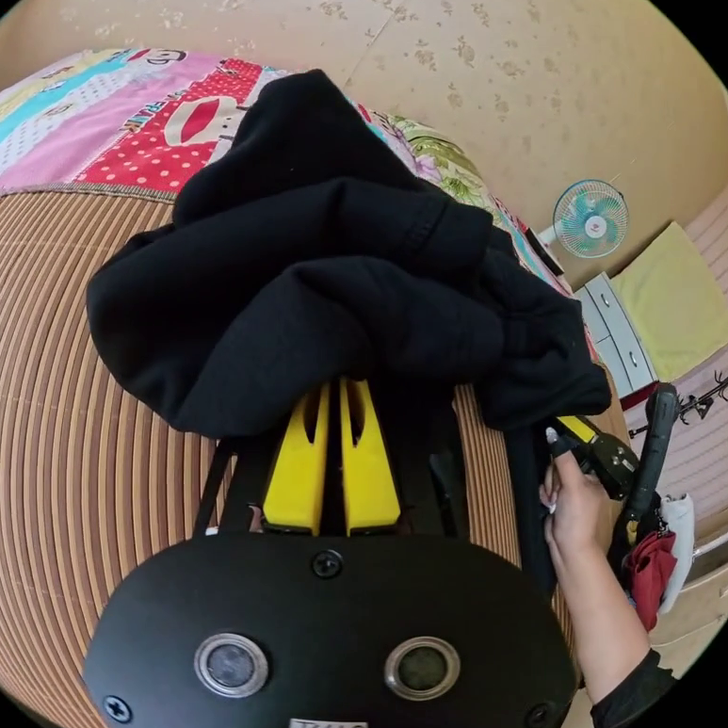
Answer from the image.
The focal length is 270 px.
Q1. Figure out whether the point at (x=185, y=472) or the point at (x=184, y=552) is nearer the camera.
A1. point at (x=184, y=552)

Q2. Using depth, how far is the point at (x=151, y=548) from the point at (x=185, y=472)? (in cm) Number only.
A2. 4.4

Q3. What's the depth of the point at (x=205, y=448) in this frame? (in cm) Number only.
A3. 11.7

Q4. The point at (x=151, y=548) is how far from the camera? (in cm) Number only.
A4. 8.1

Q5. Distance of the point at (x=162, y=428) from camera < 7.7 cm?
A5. no

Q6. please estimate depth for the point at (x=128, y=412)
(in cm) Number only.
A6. 10.0

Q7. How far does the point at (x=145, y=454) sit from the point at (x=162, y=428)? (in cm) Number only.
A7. 1.6

